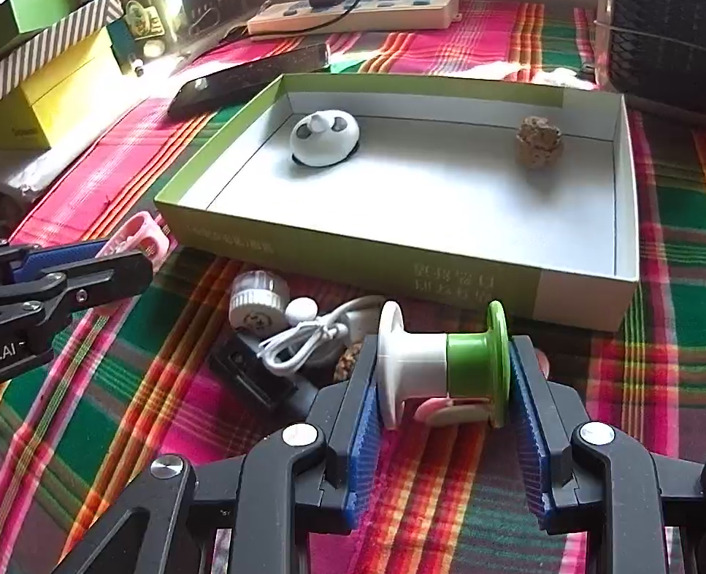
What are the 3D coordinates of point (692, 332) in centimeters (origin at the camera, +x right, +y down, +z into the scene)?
(14.3, 2.4, 15.2)

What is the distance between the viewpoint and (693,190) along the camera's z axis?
0.200 m

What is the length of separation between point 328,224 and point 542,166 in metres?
0.125

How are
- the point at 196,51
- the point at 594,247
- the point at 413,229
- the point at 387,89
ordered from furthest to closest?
the point at 196,51, the point at 387,89, the point at 413,229, the point at 594,247

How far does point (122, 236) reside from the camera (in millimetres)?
190

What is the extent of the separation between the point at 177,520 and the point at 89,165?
1.351 feet

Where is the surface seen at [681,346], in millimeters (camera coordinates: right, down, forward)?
(134, 29, 150)

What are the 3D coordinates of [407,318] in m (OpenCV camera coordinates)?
(0.023, 0.014, 0.193)

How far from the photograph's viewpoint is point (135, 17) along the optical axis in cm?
54.5

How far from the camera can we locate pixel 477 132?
10.38 inches

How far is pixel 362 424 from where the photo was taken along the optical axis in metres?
0.086

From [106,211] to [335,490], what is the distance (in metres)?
0.314

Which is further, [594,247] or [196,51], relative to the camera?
[196,51]

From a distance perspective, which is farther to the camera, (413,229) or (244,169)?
(244,169)

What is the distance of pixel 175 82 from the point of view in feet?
1.483

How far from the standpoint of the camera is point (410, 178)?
9.84 inches

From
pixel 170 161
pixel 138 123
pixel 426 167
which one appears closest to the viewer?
pixel 426 167

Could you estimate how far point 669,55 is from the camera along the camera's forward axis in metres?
0.204

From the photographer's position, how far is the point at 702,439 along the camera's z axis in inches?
4.94

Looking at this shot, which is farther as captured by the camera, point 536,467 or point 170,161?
point 170,161

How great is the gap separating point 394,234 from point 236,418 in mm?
117

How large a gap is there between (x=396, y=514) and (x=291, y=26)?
0.505 m

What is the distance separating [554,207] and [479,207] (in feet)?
0.131
